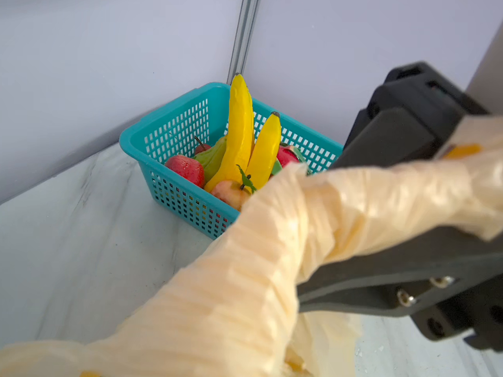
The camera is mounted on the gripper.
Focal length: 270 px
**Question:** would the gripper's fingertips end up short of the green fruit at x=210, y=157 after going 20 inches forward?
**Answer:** No

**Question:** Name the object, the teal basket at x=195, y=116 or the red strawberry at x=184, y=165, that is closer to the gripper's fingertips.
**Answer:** red strawberry

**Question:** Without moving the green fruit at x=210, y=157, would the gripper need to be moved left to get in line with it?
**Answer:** Yes

